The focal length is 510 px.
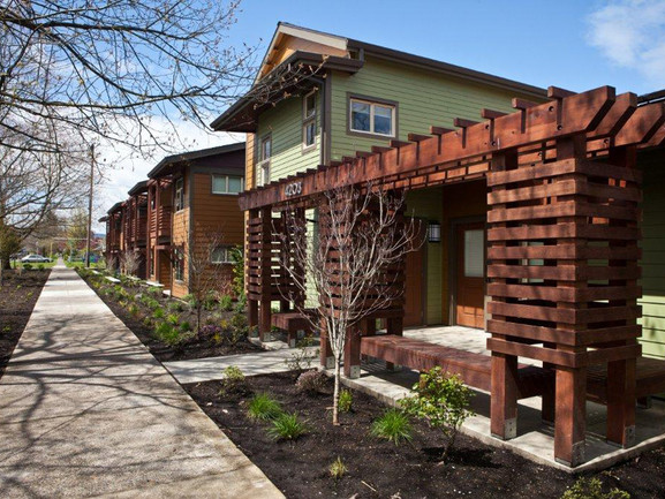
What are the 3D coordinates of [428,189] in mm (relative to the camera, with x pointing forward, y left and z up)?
(11578, -2206, 1381)

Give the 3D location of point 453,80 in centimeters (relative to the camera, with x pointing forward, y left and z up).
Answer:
(1280, -309, 432)

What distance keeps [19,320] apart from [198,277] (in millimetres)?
5759

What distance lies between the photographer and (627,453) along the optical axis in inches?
163

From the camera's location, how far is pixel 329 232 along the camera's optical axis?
6937 millimetres

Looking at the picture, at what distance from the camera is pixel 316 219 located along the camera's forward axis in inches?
435

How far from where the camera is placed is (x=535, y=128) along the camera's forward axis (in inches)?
161

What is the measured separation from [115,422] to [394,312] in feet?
12.3

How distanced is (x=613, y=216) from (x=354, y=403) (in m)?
3.35

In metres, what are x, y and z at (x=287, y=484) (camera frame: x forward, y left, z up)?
(3.76, 0.33, -1.75)

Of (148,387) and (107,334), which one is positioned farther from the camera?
(107,334)

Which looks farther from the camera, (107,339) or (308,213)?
(308,213)

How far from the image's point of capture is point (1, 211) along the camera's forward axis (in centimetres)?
1660

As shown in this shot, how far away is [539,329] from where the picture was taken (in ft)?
13.2

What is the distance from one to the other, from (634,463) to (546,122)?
9.44ft

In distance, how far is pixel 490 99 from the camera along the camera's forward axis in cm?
1347

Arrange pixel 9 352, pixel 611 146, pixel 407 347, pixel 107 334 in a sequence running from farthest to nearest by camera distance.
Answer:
pixel 107 334 → pixel 9 352 → pixel 407 347 → pixel 611 146

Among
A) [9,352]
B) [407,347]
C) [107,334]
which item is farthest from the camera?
[107,334]

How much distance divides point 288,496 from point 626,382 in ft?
9.68

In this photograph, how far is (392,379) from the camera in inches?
266

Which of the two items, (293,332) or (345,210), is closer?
(345,210)

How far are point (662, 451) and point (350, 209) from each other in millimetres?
4156

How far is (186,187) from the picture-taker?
786 inches
